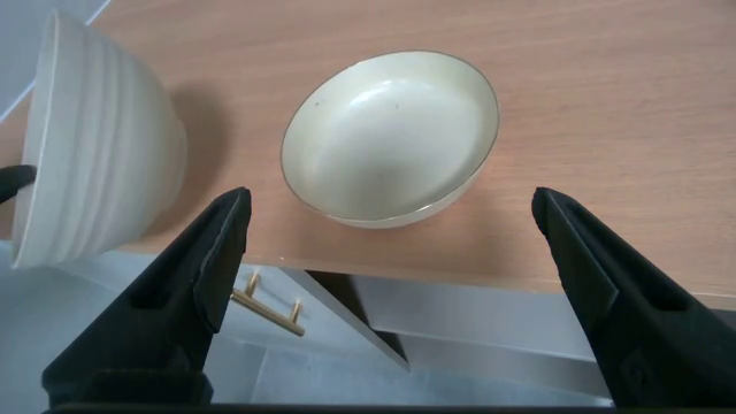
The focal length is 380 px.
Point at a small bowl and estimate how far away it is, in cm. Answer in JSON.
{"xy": [392, 131], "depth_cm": 28.8}
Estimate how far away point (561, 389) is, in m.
0.698
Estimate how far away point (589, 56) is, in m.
0.287
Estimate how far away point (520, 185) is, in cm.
23.4
